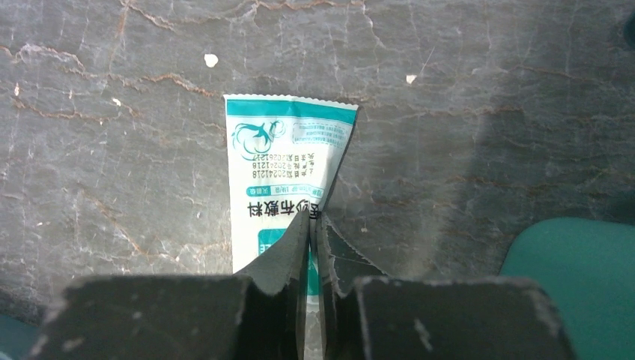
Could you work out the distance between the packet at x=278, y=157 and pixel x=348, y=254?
about 7.2 centimeters
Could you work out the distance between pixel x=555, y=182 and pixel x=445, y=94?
about 6.2 centimeters
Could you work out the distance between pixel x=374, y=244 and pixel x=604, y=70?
about 12.7 centimeters
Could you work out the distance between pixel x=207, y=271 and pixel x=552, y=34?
about 19.6 centimeters
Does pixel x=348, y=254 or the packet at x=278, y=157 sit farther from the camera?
the packet at x=278, y=157
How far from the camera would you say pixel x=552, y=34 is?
about 14.3 centimeters
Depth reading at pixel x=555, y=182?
about 14.3 centimeters
